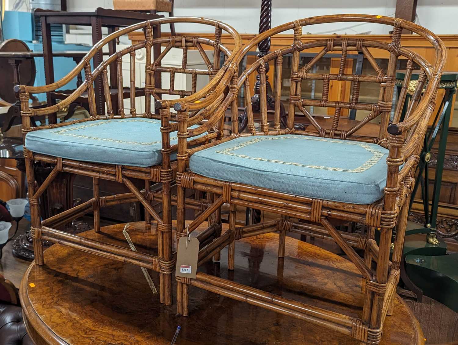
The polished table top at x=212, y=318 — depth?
about 1.72 m

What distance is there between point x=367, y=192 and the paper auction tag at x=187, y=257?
about 0.47 m

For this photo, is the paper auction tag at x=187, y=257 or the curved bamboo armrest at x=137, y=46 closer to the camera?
the paper auction tag

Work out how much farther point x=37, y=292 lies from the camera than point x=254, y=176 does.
about 0.27 m

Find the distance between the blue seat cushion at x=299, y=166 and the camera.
about 1.54 m

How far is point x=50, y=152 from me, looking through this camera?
about 1.82 m

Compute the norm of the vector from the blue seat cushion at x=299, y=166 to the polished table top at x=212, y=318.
about 0.47 m

